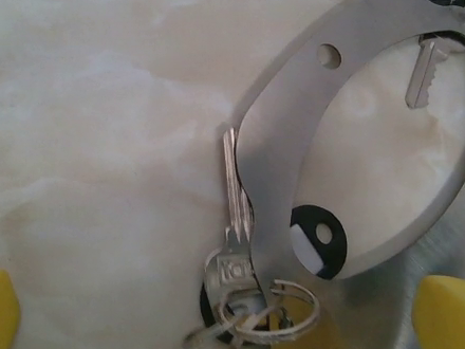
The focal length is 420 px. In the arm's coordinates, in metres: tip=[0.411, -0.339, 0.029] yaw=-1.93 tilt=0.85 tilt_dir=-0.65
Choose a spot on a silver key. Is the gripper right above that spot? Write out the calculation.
Silver key: at (434, 48)
Spot straight below the gripper: (193, 293)
Offset right in the image ≈ 0.094 m
Offset up in the image ≈ 0.090 m
Image right, in the arm's axes = (cos(yaw), sin(yaw)) = (cos(-1.93), sin(-1.93)) = (-0.352, -0.936)
Image up, in the arm's axes = (-sin(yaw), cos(yaw)) = (0.936, -0.352)
Move = offset right · image right + offset up · image up = 0.094 · (-0.352, -0.936) + 0.090 · (0.936, -0.352) = (0.051, -0.120) m
Target = tip + move = (0.411, -0.339) + (0.051, -0.120) = (0.462, -0.459) m
Distance to move = √(0.051² + (-0.120)²) = 0.130 m
Lined up (within 0.02 m)? 0.130 ≥ 0.02, so no
